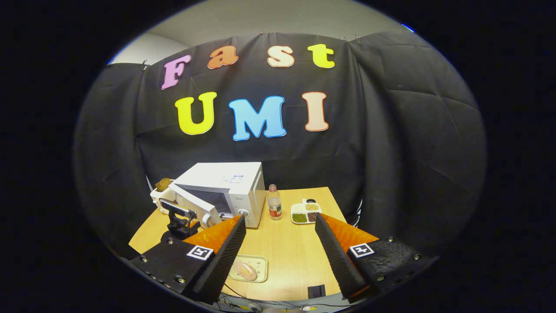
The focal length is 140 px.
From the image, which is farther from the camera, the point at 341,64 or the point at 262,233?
the point at 341,64

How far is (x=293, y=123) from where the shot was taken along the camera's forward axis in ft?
2.772

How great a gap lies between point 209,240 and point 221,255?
0.024 m

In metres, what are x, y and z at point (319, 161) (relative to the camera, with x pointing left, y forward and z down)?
(-0.279, 0.924, 0.013)

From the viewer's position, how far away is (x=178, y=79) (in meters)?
0.640

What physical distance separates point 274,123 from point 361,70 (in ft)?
2.460

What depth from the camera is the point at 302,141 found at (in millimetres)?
885

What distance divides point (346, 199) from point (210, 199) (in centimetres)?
96.7

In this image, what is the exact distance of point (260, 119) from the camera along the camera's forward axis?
0.826 m

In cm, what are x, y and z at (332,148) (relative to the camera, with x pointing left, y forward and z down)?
(-36.6, 89.4, -8.7)

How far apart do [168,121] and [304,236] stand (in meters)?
1.170

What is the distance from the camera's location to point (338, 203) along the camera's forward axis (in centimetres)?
99.0

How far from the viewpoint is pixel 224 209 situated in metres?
0.621

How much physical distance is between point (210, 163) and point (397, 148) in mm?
1032

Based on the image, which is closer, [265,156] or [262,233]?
[262,233]

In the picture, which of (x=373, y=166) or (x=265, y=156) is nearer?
(x=373, y=166)

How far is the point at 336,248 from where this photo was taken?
0.077m

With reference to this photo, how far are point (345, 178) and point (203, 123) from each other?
108.2 cm

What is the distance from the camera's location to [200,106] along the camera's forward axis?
75.1 centimetres

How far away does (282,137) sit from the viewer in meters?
0.872

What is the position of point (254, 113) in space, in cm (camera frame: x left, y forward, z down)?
(15.1, 81.1, -32.4)
